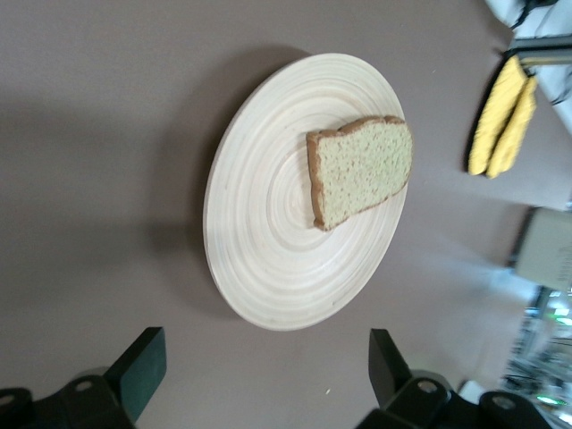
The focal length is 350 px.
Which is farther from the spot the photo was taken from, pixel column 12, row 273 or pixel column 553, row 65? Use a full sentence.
Ranking pixel column 12, row 273 and pixel column 553, row 65 by depth, the farther comes out as pixel column 553, row 65.
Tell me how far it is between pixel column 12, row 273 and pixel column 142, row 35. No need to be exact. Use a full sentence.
distance from pixel column 12, row 273 to pixel column 142, row 35 is roughly 8 inches
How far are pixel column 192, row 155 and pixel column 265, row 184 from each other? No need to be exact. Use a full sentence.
The distance from pixel column 192, row 155 to pixel column 265, row 184 is 3 inches.
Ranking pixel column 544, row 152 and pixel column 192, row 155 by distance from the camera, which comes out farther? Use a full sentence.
Of the two, pixel column 544, row 152 and pixel column 192, row 155, the farther is pixel column 544, row 152.
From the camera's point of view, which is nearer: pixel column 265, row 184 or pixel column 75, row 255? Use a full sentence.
Of pixel column 75, row 255 and pixel column 265, row 184, the one nearer the lens is pixel column 75, row 255.
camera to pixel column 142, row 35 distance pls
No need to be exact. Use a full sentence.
The distance from the camera to pixel column 142, row 35 is 10 inches.
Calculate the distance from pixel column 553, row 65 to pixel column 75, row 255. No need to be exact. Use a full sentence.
From pixel column 553, row 65 to pixel column 75, row 255 it is 33 inches.
